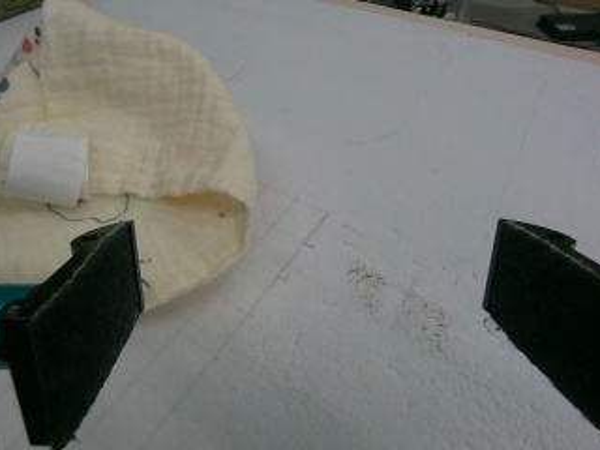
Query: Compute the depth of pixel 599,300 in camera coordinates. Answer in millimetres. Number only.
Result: 70
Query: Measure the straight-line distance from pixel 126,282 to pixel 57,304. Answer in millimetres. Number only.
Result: 27
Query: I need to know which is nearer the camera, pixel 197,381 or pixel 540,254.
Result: pixel 540,254
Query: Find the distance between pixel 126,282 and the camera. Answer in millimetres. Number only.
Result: 90
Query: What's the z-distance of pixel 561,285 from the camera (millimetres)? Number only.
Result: 77
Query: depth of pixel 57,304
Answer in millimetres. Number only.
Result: 64
